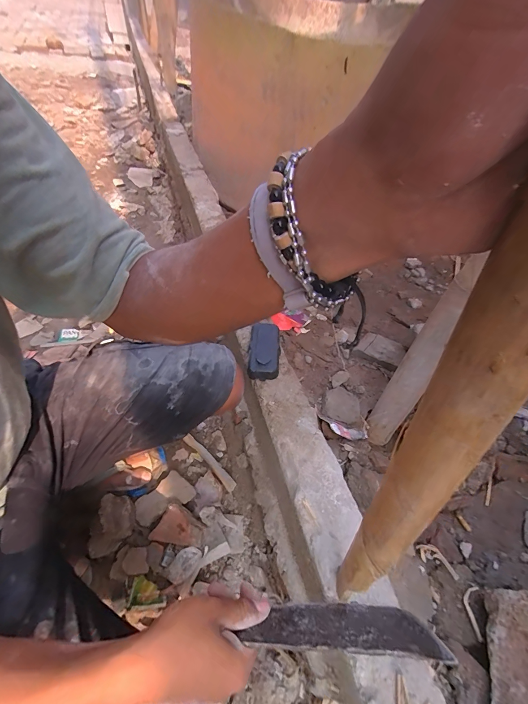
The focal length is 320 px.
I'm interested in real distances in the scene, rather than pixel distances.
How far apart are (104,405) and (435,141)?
1.514ft

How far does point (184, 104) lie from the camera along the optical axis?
144.1cm

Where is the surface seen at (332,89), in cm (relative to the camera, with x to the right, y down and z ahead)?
(14.4, -55.0, 66.3)

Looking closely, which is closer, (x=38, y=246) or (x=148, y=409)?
(x=38, y=246)

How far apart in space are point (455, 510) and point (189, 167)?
42.31 inches

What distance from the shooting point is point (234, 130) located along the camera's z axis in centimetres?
88.2

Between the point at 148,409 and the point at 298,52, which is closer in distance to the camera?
the point at 148,409

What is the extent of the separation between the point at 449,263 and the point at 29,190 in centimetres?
115.3

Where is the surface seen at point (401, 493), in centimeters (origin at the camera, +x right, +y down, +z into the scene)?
(7.6, 7.7, 17.3)

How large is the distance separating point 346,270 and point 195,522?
24.76 inches

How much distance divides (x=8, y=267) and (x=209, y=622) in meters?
0.331

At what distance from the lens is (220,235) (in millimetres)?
175

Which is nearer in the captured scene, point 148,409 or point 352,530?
point 352,530

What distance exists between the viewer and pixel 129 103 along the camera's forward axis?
207.5cm

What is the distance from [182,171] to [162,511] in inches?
35.99

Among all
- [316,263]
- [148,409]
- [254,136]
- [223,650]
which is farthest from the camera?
[254,136]

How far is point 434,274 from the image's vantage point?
40.14 inches

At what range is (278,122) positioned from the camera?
74.0 centimetres

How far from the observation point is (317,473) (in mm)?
415

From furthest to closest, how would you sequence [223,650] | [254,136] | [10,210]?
1. [254,136]
2. [223,650]
3. [10,210]

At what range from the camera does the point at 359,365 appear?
0.754m

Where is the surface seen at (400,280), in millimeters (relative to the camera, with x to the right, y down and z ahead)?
(420, -219, 969)

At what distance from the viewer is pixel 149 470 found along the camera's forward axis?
0.694 m
